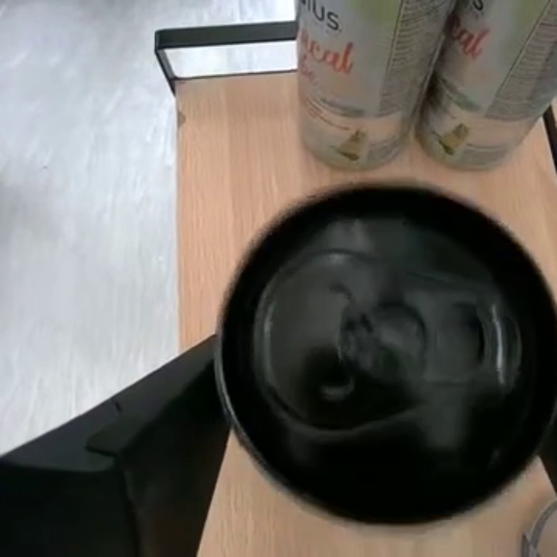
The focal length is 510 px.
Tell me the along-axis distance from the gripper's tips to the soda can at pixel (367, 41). I'd say 9.0 centimetres.
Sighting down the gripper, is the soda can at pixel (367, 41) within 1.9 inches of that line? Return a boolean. False
